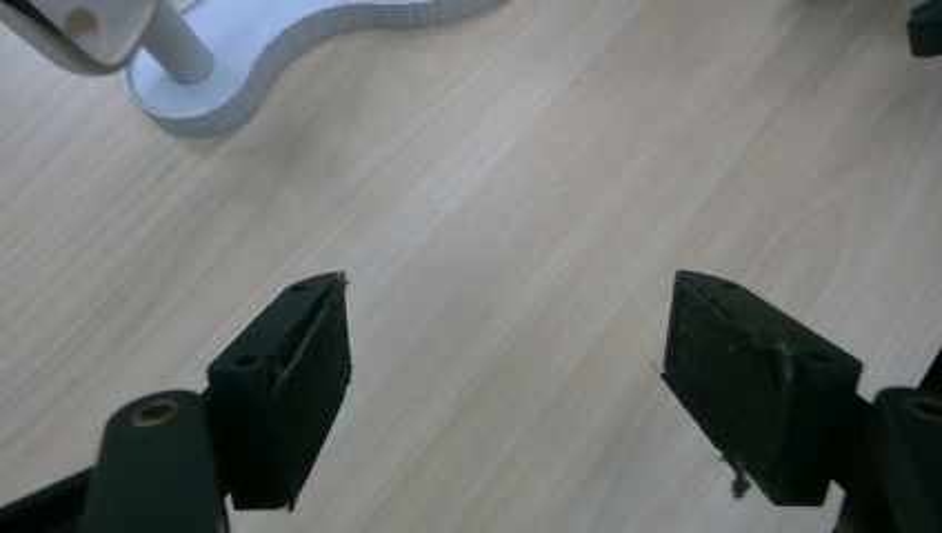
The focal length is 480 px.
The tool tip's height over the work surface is 8.6 centimeters.
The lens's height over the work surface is 19.8 centimeters.
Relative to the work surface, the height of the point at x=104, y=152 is 0.0 centimeters.
